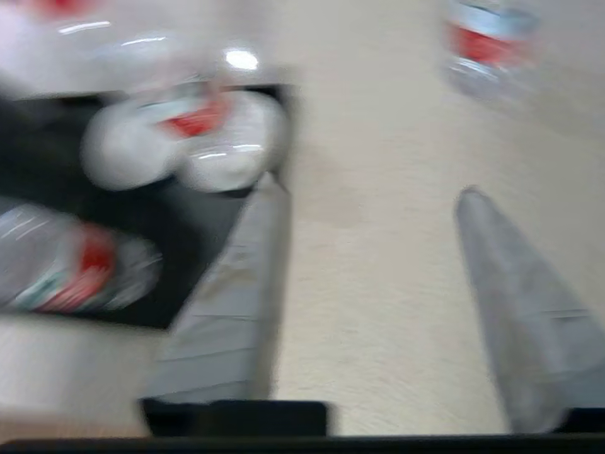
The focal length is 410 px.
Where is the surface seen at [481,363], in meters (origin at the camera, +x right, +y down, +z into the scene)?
(0.139, 0.106, 0.300)

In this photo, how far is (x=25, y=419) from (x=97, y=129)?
0.288m

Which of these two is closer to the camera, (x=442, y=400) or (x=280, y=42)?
(x=442, y=400)

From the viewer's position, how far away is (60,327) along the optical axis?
0.396m

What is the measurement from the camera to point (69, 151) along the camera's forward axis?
1.416ft

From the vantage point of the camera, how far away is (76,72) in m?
0.492

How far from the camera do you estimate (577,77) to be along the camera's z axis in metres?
0.325

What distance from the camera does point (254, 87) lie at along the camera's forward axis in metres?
0.413

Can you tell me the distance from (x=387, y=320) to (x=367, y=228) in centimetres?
8.0

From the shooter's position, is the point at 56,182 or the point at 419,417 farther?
the point at 56,182

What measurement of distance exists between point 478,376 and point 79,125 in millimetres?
460

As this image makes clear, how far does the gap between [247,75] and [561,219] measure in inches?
12.81

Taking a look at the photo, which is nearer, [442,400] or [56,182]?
[442,400]

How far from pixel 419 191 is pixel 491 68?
130 millimetres

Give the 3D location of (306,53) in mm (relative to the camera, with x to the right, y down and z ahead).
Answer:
(5, -174, 408)

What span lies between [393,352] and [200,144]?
0.863 feet

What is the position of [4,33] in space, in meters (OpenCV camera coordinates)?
(-0.360, -0.235, 0.525)

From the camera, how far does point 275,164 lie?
1.269 feet

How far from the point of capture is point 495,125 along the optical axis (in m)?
0.338

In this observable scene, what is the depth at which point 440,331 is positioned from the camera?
0.315m

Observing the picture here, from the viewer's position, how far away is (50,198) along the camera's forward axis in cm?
41.6
